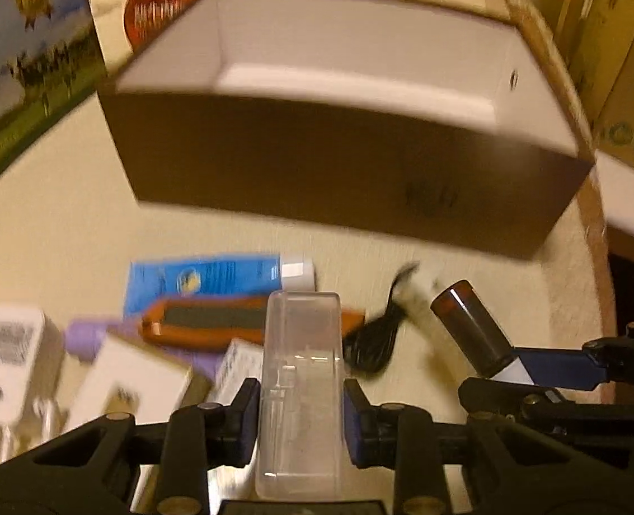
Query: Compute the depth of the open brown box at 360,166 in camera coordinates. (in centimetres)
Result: Roughly 26.9 cm.
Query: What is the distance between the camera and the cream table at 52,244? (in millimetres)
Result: Roughly 310 mm.
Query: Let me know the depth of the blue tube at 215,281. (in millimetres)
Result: Roughly 283 mm.
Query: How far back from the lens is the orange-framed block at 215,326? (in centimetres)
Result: Roughly 24.7 cm.
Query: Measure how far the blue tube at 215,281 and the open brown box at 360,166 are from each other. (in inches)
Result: Roughly 4.9 in.
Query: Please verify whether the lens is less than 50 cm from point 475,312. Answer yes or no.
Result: Yes.
